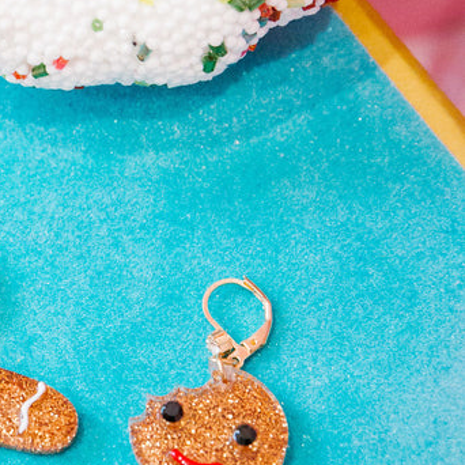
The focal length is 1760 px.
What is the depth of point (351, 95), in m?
0.290
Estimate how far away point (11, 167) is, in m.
0.288
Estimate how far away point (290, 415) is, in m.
0.272
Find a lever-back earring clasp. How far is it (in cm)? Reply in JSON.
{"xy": [225, 341], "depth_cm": 27.2}
